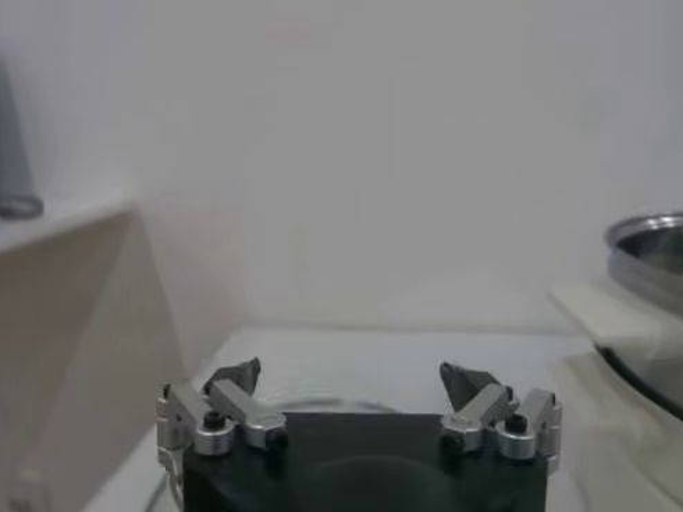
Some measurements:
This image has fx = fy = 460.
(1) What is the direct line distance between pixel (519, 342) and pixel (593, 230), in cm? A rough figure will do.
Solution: 18 cm
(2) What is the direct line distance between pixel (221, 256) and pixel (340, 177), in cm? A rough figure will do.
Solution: 22 cm
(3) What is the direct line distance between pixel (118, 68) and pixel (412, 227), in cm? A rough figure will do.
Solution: 48 cm
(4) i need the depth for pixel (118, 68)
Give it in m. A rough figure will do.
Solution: 0.65 m
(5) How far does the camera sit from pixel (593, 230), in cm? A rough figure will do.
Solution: 61 cm
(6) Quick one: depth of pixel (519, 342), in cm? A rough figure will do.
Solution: 62 cm
